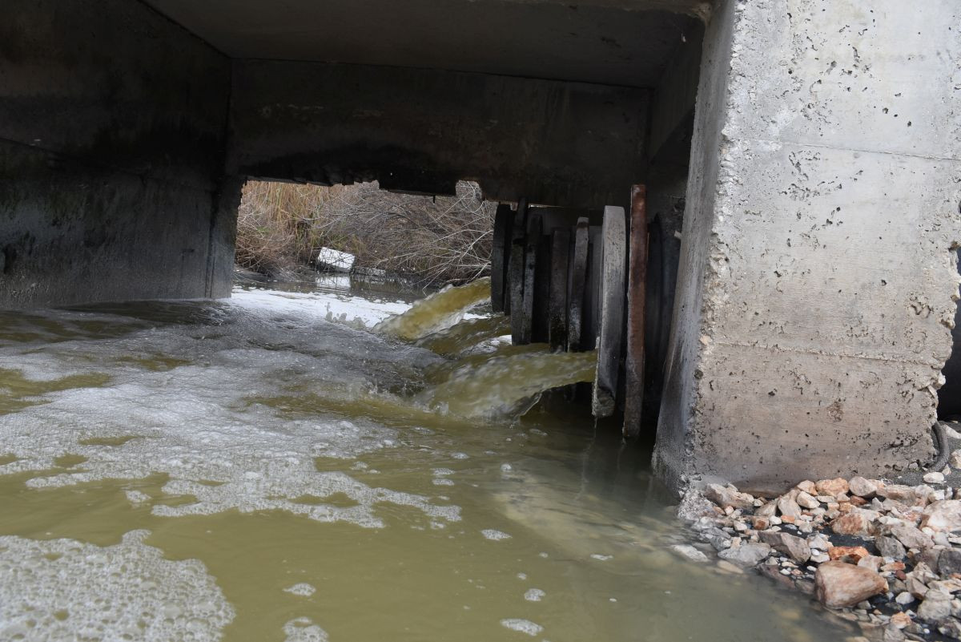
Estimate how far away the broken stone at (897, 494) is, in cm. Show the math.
Edges: (877, 489), (917, 495)
True span ≈ 14.5 cm
Span in pixels = √((917 − 877)² + (495 − 489)²) = 40 px
Focal length ≈ 800 px
Distance from the camera = focal length × true span ÷ span in pixels = 800 × 14.5 ÷ 40 = 290.0 cm
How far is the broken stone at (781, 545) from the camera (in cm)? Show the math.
Edges: (759, 531), (808, 560)
True span ≈ 17.4 cm
Span in pixels = √((808 − 759)² + (560 − 531)²) = 57 px
Distance from the camera = focal length × true span ÷ span in pixels = 800 × 17.4 ÷ 57 = 244.2 cm
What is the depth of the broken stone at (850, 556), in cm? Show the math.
Edges: (828, 555), (869, 555)
True span ≈ 12.5 cm
Span in pixels = 869 − 828 = 41 px
Distance from the camera = focal length × true span ÷ span in pixels = 800 × 12.5 ÷ 41 = 243.9 cm
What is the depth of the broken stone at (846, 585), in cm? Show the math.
Edges: (814, 584), (887, 585)
True span ≈ 19.5 cm
Span in pixels = √((887 − 814)² + (585 − 584)²) = 73 px
Distance from the camera = focal length × true span ÷ span in pixels = 800 × 19.5 ÷ 73 = 213.7 cm
